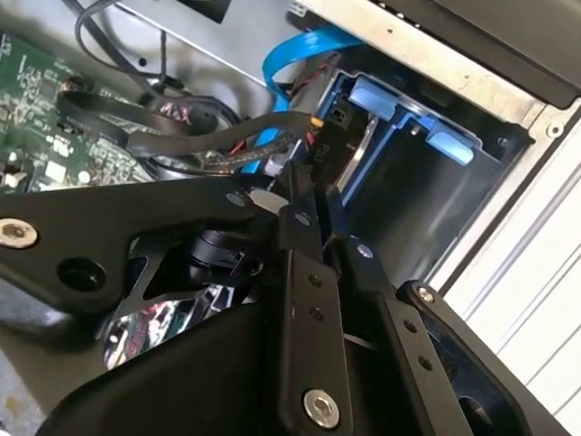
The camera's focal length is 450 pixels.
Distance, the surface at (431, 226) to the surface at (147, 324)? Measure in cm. 18.5
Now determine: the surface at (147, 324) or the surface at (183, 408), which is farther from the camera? surface at (147, 324)
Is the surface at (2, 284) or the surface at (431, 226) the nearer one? surface at (2, 284)
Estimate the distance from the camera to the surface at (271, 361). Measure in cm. 7.4
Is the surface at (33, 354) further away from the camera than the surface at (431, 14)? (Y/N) N.
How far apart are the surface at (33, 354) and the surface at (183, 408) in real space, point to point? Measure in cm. 2.4
